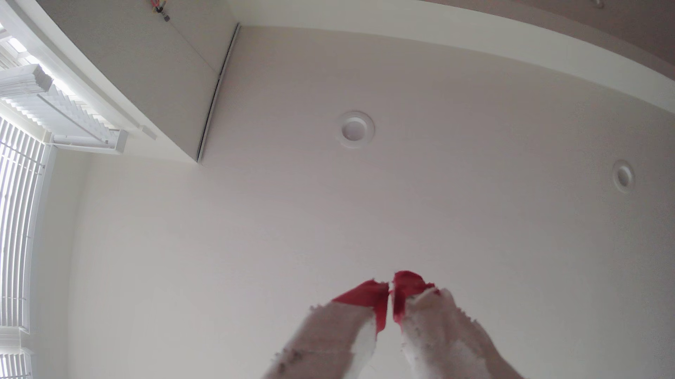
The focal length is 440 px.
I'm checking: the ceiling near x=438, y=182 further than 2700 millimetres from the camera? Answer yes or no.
no

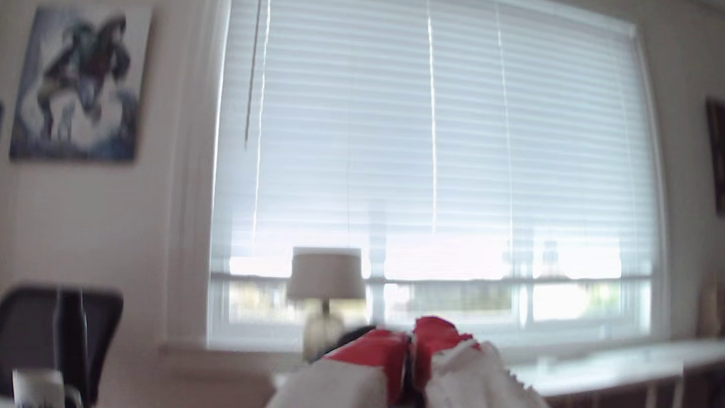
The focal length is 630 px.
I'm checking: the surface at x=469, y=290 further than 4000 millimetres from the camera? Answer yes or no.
no

